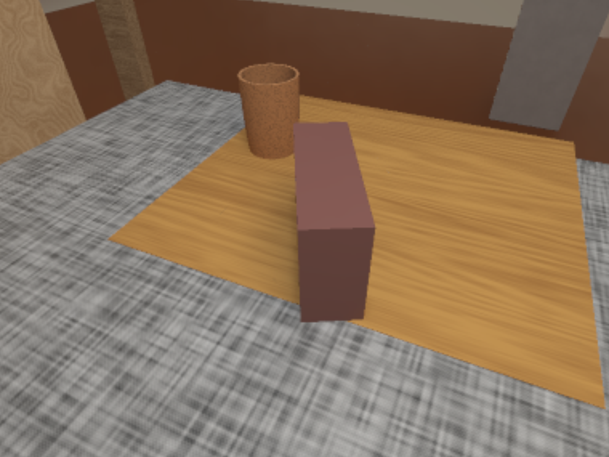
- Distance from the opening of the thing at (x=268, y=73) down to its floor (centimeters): 6.0
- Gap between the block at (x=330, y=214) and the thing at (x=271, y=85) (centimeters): 7.2
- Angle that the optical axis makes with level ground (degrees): 40
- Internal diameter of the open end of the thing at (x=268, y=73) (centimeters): 4.6
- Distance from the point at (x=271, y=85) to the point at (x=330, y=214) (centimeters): 17.2
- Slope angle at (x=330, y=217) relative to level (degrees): 0
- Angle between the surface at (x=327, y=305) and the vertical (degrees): 0
